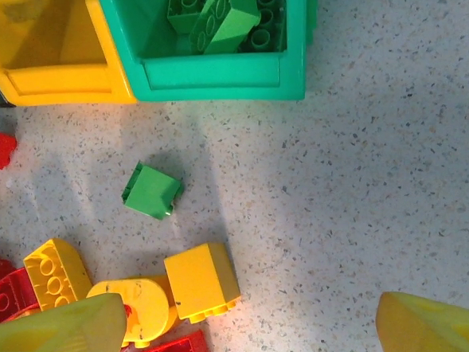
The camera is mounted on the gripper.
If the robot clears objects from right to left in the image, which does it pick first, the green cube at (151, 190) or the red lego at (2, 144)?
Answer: the green cube
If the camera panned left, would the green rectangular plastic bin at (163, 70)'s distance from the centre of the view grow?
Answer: no
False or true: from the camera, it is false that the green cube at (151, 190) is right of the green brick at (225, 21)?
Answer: true
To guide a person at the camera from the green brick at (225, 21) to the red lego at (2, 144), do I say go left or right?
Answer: left
